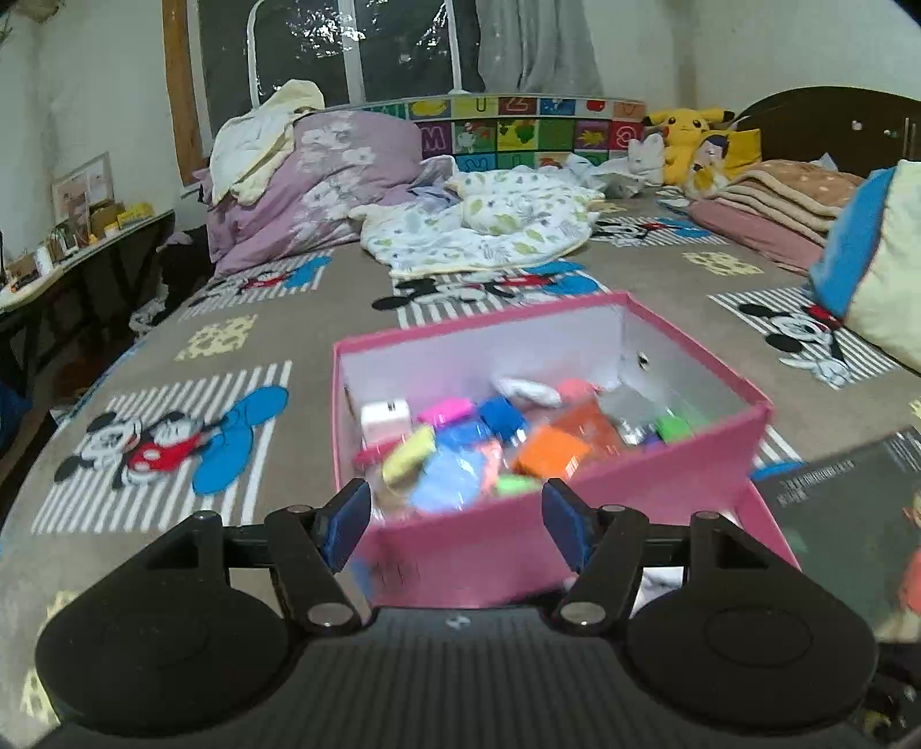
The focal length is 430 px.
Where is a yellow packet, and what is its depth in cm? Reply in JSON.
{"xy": [409, 461], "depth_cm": 30.1}
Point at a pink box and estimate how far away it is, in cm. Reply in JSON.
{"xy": [509, 549], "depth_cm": 22.1}
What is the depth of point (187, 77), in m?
1.165
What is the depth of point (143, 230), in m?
1.396
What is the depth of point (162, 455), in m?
0.409
